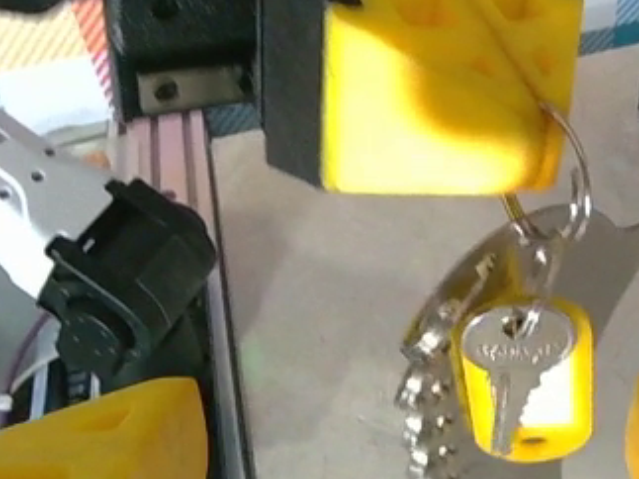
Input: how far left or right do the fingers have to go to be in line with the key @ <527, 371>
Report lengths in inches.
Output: About 0.6 in to the right, I think.
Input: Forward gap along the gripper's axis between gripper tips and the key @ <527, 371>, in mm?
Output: Approx. 16 mm.
